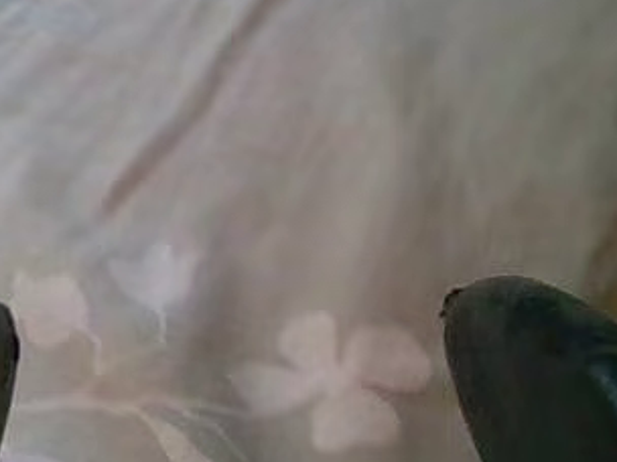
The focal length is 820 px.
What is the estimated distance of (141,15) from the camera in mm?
277

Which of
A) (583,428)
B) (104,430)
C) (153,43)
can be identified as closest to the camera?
(583,428)

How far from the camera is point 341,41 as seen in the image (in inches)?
10.25

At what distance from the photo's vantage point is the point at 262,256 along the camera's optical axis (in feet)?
0.705

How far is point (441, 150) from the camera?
23.2 cm

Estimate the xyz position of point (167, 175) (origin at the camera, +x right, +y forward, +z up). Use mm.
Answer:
(-41, 233, 16)

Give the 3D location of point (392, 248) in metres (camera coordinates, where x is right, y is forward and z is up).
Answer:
(0.021, 0.215, -0.005)

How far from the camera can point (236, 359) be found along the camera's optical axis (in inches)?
7.77

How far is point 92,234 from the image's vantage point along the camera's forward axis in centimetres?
22.2

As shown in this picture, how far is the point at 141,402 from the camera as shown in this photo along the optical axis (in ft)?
0.626

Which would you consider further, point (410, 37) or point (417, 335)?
point (410, 37)

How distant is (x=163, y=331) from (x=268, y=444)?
0.133 ft

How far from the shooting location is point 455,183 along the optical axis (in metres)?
0.226

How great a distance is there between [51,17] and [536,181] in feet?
0.560

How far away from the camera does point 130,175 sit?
0.234 metres

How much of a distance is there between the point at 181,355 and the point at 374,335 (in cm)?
4.8

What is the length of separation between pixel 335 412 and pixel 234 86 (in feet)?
0.365

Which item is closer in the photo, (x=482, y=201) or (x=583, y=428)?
(x=583, y=428)

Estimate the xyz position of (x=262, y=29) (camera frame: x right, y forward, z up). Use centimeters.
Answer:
(-1.6, 26.6, 6.5)

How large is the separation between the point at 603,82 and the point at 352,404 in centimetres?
12.6

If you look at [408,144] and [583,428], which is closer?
[583,428]

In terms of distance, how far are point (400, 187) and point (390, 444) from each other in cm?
7.3

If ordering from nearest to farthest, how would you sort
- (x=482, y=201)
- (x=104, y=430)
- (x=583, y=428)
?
(x=583, y=428) → (x=104, y=430) → (x=482, y=201)
